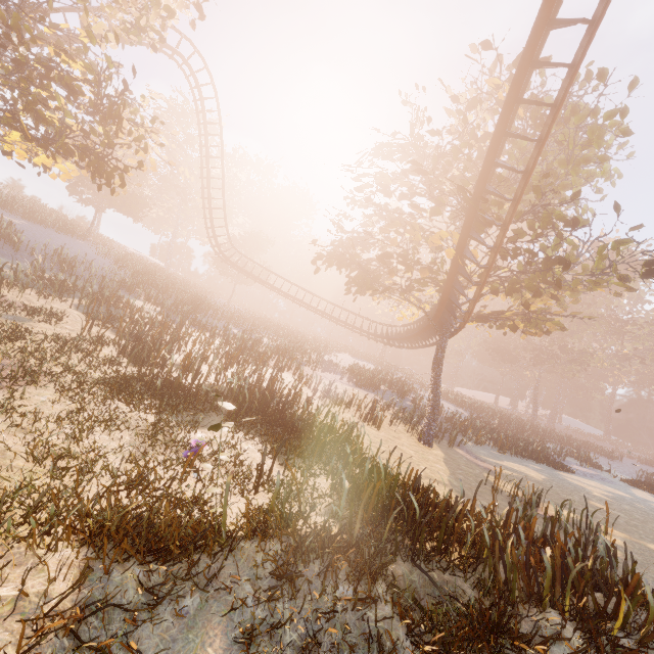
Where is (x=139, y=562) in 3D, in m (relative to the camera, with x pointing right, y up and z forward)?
(-2.44, -3.07, 4.26)

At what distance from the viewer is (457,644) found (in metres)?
4.16

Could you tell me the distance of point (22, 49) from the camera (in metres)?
9.09

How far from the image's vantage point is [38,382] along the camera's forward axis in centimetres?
834

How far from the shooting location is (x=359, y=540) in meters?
5.41

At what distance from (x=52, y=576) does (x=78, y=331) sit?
1201 cm

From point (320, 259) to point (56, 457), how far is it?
14.1 m

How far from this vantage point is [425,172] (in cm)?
1202

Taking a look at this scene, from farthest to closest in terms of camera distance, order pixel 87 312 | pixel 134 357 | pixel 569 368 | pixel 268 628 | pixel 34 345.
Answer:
1. pixel 569 368
2. pixel 87 312
3. pixel 134 357
4. pixel 34 345
5. pixel 268 628

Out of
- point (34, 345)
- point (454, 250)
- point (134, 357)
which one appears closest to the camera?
point (34, 345)

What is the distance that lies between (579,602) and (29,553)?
8.54m

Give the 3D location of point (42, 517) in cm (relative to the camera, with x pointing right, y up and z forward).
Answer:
(-397, -266, 456)

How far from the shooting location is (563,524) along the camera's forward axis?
11844mm

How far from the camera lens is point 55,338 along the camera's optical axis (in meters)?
11.1

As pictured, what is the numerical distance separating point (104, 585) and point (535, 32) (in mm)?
15154

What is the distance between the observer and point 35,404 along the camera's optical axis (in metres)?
7.21

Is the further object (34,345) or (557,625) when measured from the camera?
(34,345)

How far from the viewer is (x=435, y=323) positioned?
20.2 m

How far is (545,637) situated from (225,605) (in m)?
4.75

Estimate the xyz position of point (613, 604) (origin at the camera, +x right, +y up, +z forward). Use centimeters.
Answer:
(552, -534, 629)

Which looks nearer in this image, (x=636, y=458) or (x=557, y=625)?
(x=557, y=625)

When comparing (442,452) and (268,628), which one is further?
(442,452)

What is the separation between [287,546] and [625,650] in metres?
5.26
